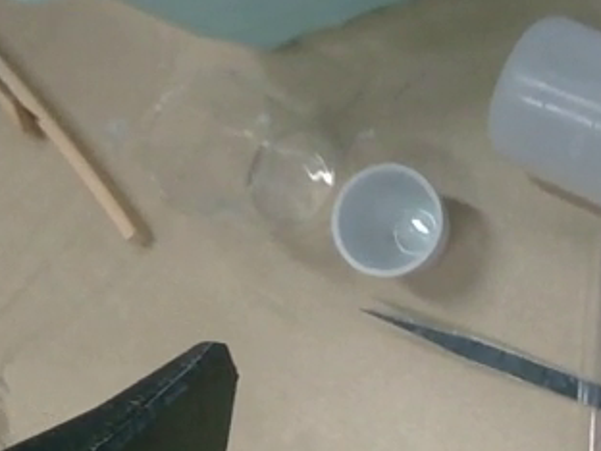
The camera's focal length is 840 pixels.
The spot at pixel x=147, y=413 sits 11.0cm from the camera.
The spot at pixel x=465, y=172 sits 35.2cm from the camera.
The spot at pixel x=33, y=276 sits 45.5cm from the camera.
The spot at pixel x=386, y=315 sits 35.9cm from the camera.
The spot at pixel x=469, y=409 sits 33.7cm from the camera.
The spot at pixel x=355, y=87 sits 38.3cm from the camera.
